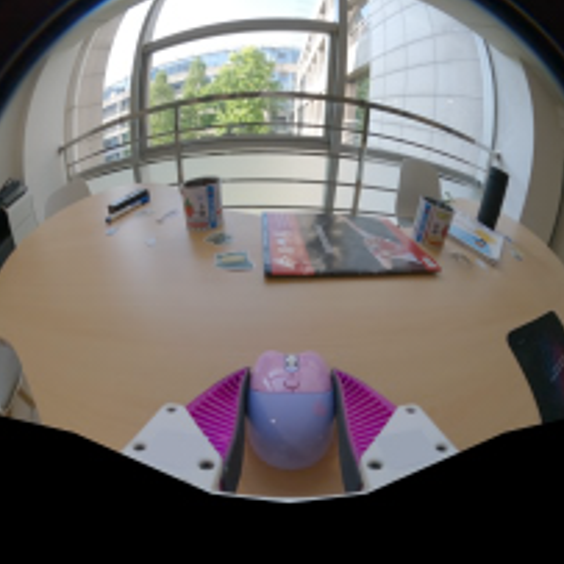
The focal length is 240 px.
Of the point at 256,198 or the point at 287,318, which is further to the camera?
the point at 256,198

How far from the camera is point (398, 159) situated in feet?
4.996

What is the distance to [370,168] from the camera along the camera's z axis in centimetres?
157.3

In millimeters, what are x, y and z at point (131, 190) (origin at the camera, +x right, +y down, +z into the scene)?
(-540, -327, 702)

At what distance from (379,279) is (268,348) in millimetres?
186

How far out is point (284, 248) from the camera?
0.360 metres

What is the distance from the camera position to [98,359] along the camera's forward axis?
19.3 centimetres

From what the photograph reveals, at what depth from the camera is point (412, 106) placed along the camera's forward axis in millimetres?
1348

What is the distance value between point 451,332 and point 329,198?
1.655 metres

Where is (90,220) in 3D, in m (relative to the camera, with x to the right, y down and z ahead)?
(-0.542, -0.172, 0.502)

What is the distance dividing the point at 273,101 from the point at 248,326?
1655mm

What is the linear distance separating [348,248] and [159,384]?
1.038 ft

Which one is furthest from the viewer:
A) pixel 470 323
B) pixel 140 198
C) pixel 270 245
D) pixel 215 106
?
pixel 215 106

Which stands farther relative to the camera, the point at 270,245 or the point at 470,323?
the point at 270,245

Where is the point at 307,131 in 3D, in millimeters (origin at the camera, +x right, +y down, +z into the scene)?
(168, -1055, 1469)

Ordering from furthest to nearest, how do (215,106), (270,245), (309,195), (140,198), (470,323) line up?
(309,195) > (215,106) > (140,198) > (270,245) > (470,323)

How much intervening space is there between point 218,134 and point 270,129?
378 mm

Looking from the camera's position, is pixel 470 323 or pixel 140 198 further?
pixel 140 198

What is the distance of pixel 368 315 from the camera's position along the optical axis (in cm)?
26.3

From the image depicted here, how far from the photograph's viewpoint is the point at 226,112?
4.398 feet

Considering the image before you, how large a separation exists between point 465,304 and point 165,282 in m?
0.423

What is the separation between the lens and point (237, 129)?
4.745 feet

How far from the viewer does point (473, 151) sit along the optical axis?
1356 millimetres
